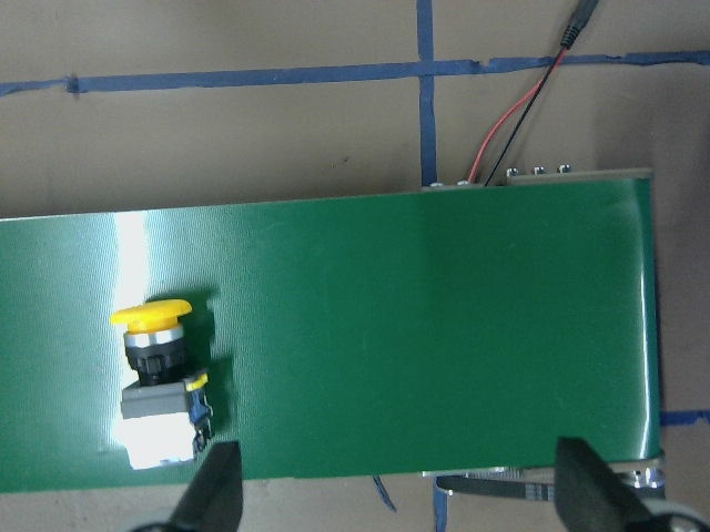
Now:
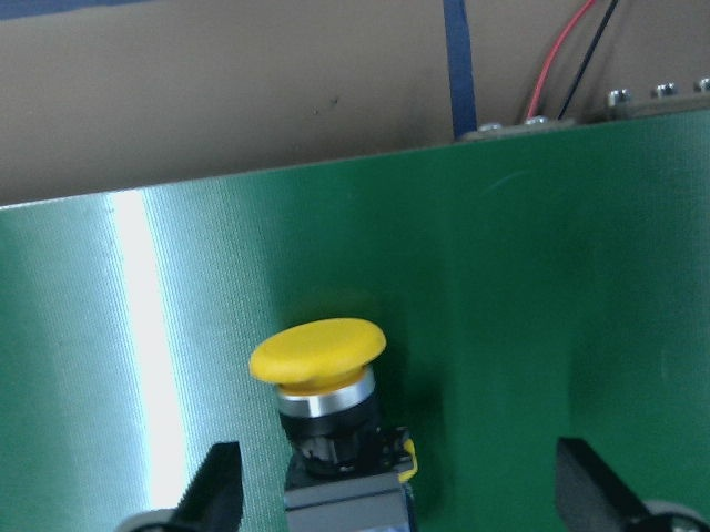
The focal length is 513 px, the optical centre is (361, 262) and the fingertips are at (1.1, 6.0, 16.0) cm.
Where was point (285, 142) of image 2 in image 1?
[311, 184]
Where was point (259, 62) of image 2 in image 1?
[297, 131]
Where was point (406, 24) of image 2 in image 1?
[395, 115]
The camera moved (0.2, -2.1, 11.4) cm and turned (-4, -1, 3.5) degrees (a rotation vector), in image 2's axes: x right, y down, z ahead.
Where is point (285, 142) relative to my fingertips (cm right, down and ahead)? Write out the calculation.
Match in image 1: (311, 184)
Lens distortion: small
With the camera's turn undone = (311, 184) rotated by (4, 1, -3.5) degrees = (314, 150)
Shift in x = 314 − 285 = 29 px
Pixels from centre = 314 − 361 = -47 px
Depth = (focal length × move right − pixels from centre × move ahead) ÷ shift = (513 × 0.2 − (-47) × 11.4) ÷ 29 = (102.6 − (-535.8)) ÷ 29 = 638.4 ÷ 29 = 22.0 cm
Right of the camera = (x − centre x) × depth ÷ focal length = (285 − 361) × 22.0 ÷ 513 = -3.3 cm
Down from the camera = (y − centre y) × depth ÷ focal length = (142 − 262) × 22.0 ÷ 513 = -5.1 cm
From the fingertips = (right, down, depth) − fingertips = (-3.3, -5.1, 22.0) − (1.1, 6.0, 16.0) = (-4.4, -11.1, 6.0) cm
Is that point where the fingertips would close? no
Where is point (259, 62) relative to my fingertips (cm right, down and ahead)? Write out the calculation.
Match in image 1: (297, 131)
Lens distortion: small
With the camera's turn undone = (297, 131) rotated by (4, 1, -3.5) degrees = (296, 96)
Shift in x = 296 − 259 = 37 px
Pixels from centre = 296 − 361 = -65 px
Depth = (focal length × move right − pixels from centre × move ahead) ÷ shift = (513 × 0.2 − (-65) × 11.4) ÷ 37 = (102.6 − (-741)) ÷ 37 = 843.6 ÷ 37 = 22.8 cm
Right of the camera = (x − centre x) × depth ÷ focal length = (259 − 361) × 22.8 ÷ 513 = -4.5 cm
Down from the camera = (y − centre y) × depth ÷ focal length = (62 − 262) × 22.8 ÷ 513 = -8.9 cm
From the fingertips = (right, down, depth) − fingertips = (-4.5, -8.9, 22.8) − (1.1, 6.0, 16.0) = (-5.6, -14.9, 6.8) cm
Is that point where the fingertips would close? no
